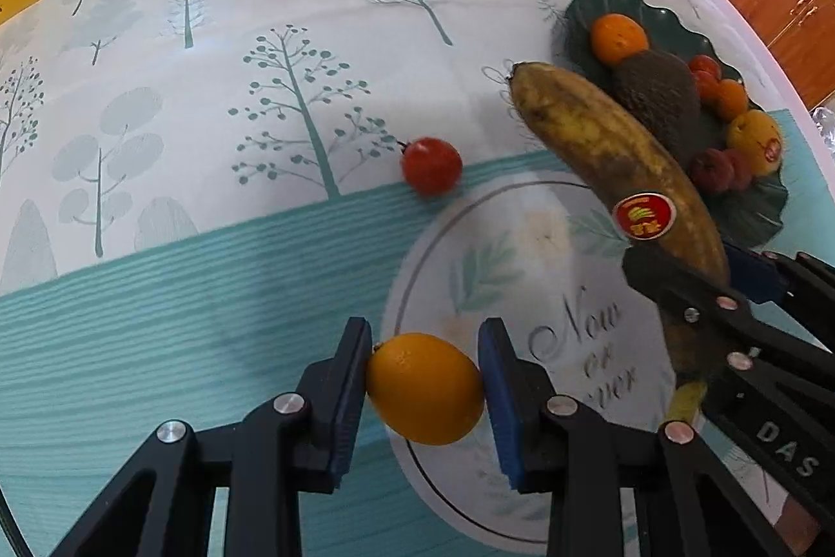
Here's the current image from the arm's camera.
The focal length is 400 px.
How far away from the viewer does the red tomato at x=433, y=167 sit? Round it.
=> Roughly 0.18m
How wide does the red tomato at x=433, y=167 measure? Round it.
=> Roughly 0.03m
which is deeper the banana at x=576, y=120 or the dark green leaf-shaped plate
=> The dark green leaf-shaped plate
